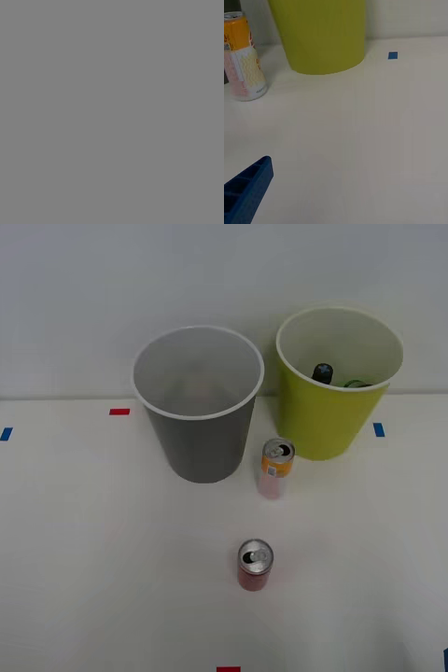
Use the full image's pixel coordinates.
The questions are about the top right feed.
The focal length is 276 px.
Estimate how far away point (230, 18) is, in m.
0.39
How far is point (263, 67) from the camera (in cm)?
56.1
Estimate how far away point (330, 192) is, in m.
0.27
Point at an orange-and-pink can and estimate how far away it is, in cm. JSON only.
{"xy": [237, 55], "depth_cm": 40.9}
